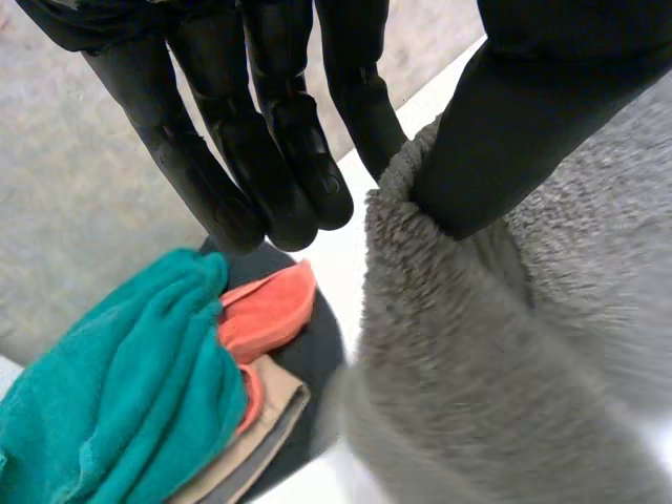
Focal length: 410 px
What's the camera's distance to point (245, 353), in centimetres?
Approximately 39.2 centimeters.
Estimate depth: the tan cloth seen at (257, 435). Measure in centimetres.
I'd estimate 34.7 centimeters.
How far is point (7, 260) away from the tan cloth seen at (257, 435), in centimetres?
The distance is about 46.2 centimeters.
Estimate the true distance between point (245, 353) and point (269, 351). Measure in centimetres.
Best guess: 2.9 centimeters.
